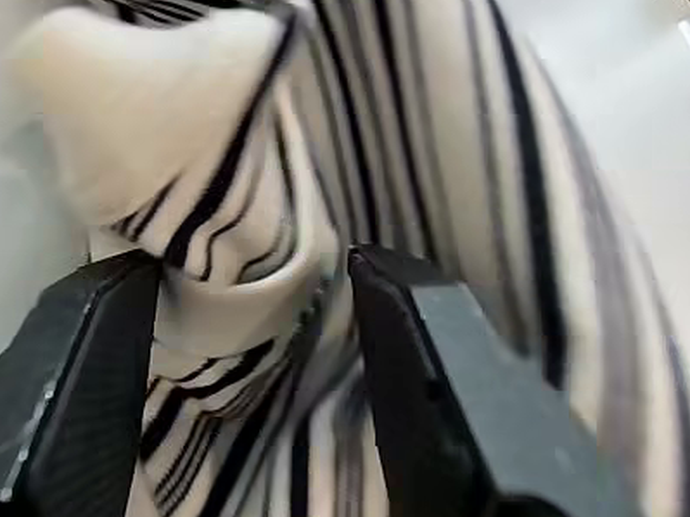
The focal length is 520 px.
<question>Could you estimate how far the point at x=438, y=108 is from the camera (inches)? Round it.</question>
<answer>4</answer>
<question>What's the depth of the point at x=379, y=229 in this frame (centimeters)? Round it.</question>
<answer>12</answer>
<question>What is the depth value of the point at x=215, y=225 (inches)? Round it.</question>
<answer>3</answer>
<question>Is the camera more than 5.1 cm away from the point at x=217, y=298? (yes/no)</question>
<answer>yes</answer>
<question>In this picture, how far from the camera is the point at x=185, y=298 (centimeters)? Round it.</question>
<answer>9</answer>
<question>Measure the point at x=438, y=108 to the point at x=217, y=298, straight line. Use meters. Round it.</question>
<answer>0.06</answer>
